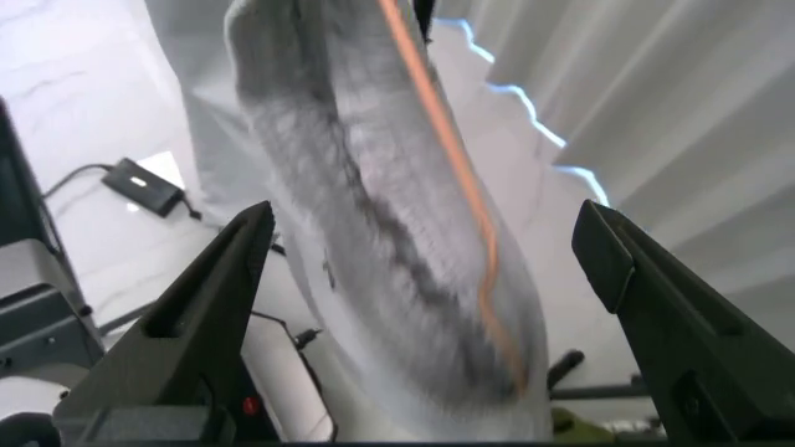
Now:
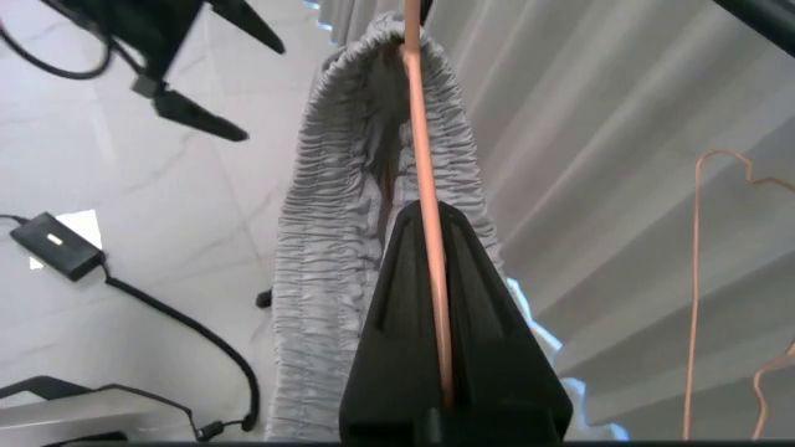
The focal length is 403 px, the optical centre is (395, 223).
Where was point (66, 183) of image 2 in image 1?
[135, 127]
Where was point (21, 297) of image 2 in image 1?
[126, 236]
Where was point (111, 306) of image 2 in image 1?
[199, 236]
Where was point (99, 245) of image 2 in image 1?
[179, 183]
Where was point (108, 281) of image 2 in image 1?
[192, 214]
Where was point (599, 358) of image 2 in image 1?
[690, 245]
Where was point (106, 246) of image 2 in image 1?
[185, 184]
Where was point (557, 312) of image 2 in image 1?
[640, 200]
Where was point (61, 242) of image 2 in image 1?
[145, 184]
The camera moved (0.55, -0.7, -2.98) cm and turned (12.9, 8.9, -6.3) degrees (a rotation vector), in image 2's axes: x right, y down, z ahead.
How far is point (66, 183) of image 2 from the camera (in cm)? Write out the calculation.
Match in image 1: (135, 127)
Lens distortion: small
With the camera's turn undone = (135, 127) rotated by (-12.9, -8.9, 6.3) degrees = (57, 180)
Parallax in x = 57 - 66 = -9 px, too small to triangulate
Estimated depth ~ 120.3 cm
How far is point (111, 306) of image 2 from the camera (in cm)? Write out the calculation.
Match in image 1: (199, 236)
Lens distortion: small
With the camera's turn undone = (199, 236) rotated by (-12.9, -8.9, 6.3) degrees = (102, 306)
Parallax in x = 102 - 111 = -9 px, too small to triangulate
Estimated depth ~ 104.5 cm
